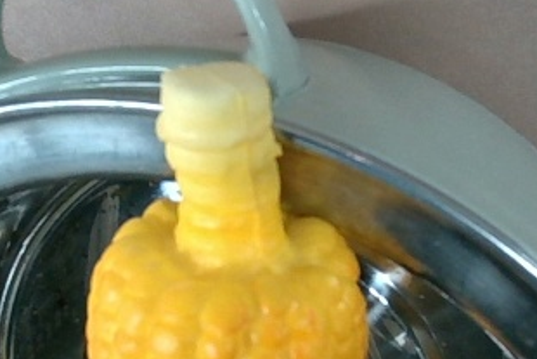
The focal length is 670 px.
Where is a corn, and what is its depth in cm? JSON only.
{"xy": [227, 325], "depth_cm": 11.1}
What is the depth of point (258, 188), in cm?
11.7
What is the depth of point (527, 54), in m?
0.23
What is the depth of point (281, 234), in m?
0.12
